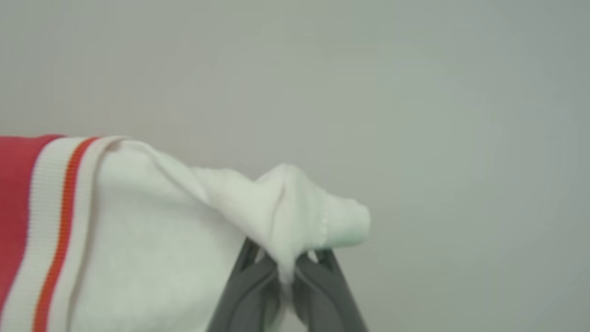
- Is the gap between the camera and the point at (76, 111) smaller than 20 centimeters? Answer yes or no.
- no
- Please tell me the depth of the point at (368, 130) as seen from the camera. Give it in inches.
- about 13 inches
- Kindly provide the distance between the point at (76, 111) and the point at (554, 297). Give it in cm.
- about 50 centimeters
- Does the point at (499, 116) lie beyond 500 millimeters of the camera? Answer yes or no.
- no
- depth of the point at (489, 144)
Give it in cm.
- about 32 centimeters
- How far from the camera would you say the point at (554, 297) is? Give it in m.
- about 0.36 meters
